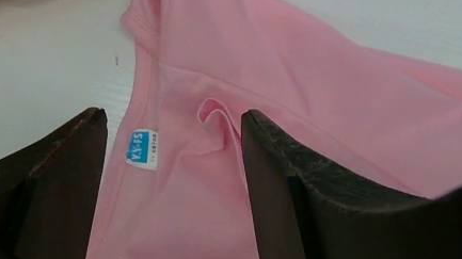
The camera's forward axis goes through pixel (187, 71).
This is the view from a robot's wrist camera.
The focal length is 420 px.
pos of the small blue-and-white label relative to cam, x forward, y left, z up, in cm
(27.1, 2.9, -5.2)
